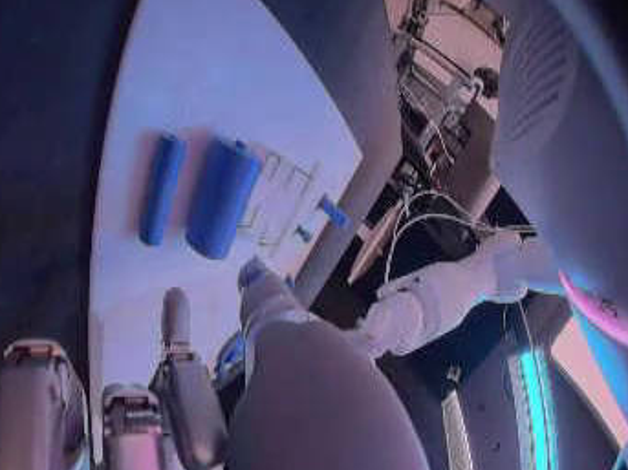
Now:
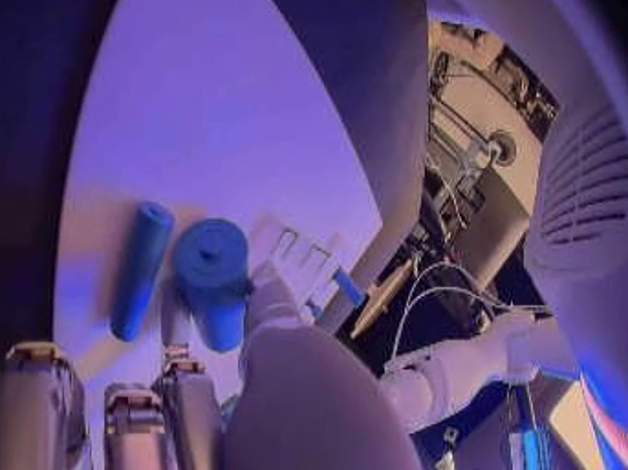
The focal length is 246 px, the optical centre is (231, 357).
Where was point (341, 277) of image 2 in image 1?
[328, 205]
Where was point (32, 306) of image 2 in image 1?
[77, 221]
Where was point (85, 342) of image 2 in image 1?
[118, 252]
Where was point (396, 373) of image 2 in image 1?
[388, 297]
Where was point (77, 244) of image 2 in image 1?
[116, 166]
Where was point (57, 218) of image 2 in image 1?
[101, 147]
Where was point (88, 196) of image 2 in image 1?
[125, 130]
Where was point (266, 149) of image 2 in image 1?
[249, 90]
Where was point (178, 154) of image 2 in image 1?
[186, 98]
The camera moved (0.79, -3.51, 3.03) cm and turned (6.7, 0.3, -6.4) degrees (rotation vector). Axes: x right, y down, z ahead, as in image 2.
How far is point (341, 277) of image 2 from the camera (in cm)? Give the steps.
Same point in image 1: (328, 205)
Lens distortion: too large to triangulate
Estimated depth ≈ 26.8 cm
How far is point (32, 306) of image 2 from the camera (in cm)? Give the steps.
Same point in image 1: (77, 221)
Lens distortion: too large to triangulate
Estimated depth ≈ 7.9 cm
